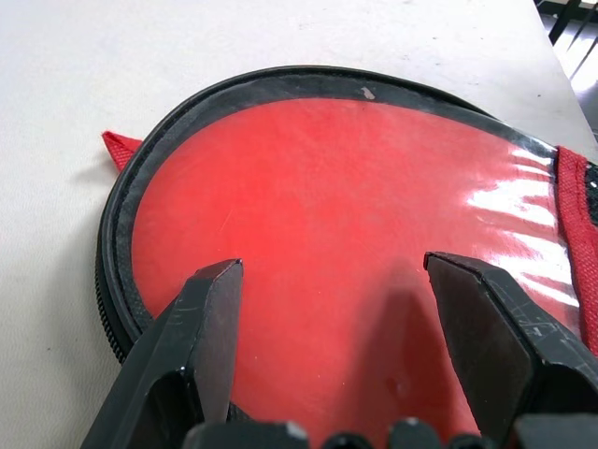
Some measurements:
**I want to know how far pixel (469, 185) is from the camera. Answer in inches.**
5.9in

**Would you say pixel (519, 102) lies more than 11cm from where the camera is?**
yes

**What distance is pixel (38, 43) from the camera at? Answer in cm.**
19.6cm

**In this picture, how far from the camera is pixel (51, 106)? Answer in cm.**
16.7cm

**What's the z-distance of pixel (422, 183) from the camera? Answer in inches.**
5.8in

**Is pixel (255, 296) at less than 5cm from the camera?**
no

